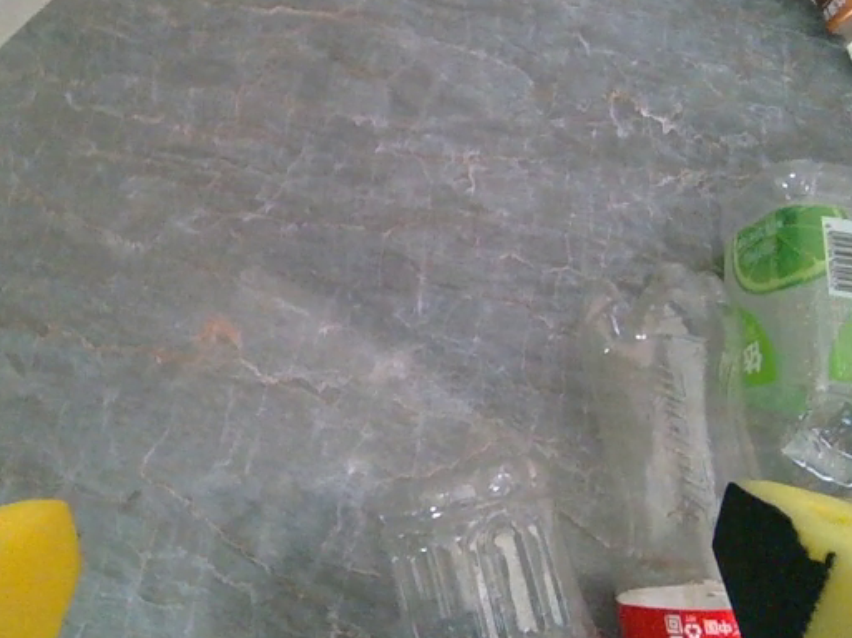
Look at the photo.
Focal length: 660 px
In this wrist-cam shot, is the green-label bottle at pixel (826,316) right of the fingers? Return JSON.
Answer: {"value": true}
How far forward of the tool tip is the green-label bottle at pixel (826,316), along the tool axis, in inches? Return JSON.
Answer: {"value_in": 5.7}
